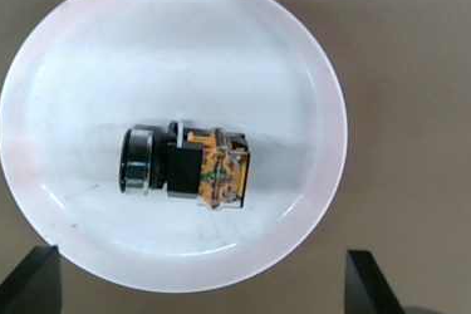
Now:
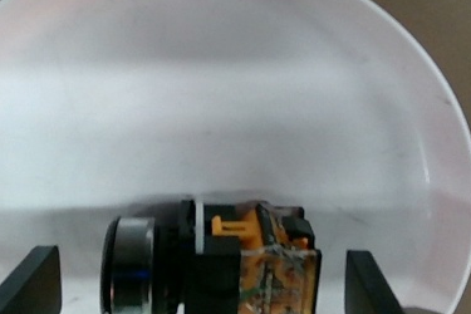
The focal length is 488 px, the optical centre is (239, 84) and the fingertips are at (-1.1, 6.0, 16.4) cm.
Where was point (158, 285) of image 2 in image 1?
[153, 167]
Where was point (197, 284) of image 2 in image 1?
[176, 168]
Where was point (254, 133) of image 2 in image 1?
[217, 86]
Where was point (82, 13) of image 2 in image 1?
[120, 6]
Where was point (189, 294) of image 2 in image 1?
[170, 174]
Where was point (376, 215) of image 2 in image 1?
[289, 142]
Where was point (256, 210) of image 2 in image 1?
[215, 132]
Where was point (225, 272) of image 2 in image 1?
[193, 161]
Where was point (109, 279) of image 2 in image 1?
[125, 161]
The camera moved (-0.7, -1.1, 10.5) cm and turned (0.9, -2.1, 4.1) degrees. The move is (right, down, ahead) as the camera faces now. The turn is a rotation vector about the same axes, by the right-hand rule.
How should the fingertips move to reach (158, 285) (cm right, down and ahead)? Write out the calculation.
Match in image 1: (153, 167)
Lens distortion: small
Corrected for the turn = (153, 167) rotated by (-0.9, 2.1, -4.1) degrees = (177, 180)
Shift in y = 180 - 285 = -105 px
Pixels from centre = 180 - 84 = 96 px
Depth = (focal length * move down - pixels from centre * move ahead) / shift = (488 * (-1.1) - 96 * 10.5) / (-105) = (-536.8 - 1008) / (-105) = -1544.8 / (-105) = 14.7 cm
Right of the camera = (x - centre x) * depth / focal length = (158 - 239) * 14.7 / 488 = -2.4 cm
Down from the camera = (y - centre y) * depth / focal length = (285 - 84) * 14.7 / 488 = 6.1 cm
Offset = (right, down, depth) - fingertips = (-2.4, 6.1, 14.7) - (-1.1, 6.0, 16.4) = (-1.3, 0.1, -1.7) cm
Between the fingers? yes
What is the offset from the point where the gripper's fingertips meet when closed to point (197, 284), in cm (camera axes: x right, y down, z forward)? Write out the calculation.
Match in image 1: (176, 168)
Lens distortion: small
Corrected for the turn = (176, 168) rotated by (-0.9, 2.1, -4.1) degrees = (200, 179)
Shift in y = 179 - 284 = -105 px
Pixels from centre = 179 - 84 = 95 px
Depth = (focal length * move down - pixels from centre * move ahead) / shift = (488 * (-1.1) - 95 * 10.5) / (-105) = (-536.8 - 997.5) / (-105) = -1534.3 / (-105) = 14.6 cm
Right of the camera = (x - centre x) * depth / focal length = (197 - 239) * 14.6 / 488 = -1.3 cm
Down from the camera = (y - centre y) * depth / focal length = (284 - 84) * 14.6 / 488 = 6.0 cm
Offset = (right, down, depth) - fingertips = (-1.3, 6.0, 14.6) - (-1.1, 6.0, 16.4) = (-0.2, 0.0, -1.8) cm
Between the fingers? yes
